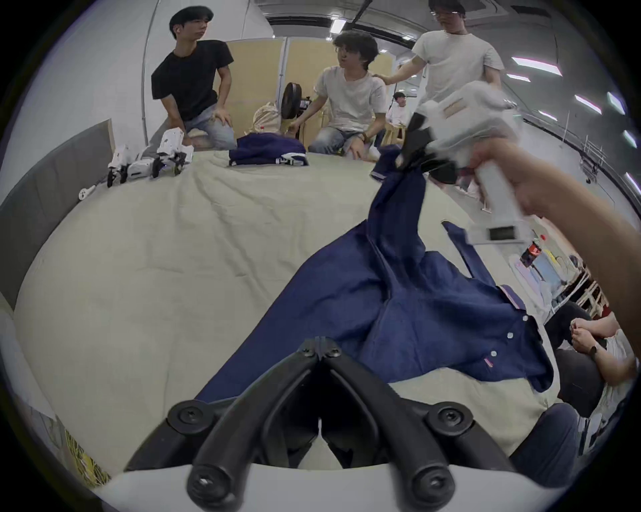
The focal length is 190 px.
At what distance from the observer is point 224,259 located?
298 mm

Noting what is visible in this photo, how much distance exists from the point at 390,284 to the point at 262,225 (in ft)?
0.878

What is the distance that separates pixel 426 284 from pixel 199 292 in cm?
37.2

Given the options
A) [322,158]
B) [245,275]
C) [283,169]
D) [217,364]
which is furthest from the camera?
[322,158]

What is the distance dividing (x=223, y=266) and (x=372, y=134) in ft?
3.927

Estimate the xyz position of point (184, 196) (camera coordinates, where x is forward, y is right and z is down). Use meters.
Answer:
(0.435, -0.391, -0.174)

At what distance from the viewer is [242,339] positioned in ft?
0.693

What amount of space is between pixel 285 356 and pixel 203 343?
0.109m

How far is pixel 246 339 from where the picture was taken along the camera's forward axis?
0.210m

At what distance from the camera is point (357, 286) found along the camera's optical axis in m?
0.279

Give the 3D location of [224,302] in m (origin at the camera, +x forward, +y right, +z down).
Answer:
(0.242, -0.137, 0.065)

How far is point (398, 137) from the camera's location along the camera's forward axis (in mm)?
1083

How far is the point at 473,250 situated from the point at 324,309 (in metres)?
0.466

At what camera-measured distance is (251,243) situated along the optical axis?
333 mm

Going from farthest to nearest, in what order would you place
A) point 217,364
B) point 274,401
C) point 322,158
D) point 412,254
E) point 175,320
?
point 322,158 > point 412,254 > point 175,320 > point 217,364 > point 274,401

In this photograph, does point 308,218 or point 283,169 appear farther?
point 283,169

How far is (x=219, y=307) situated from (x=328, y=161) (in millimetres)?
749

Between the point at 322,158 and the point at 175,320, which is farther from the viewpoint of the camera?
the point at 322,158

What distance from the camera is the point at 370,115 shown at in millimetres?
1032

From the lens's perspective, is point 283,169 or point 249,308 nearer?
point 249,308

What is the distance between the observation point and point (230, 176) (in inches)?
21.29

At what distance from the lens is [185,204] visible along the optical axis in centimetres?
40.5

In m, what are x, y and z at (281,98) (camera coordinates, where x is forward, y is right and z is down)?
(1.324, -0.361, -1.467)
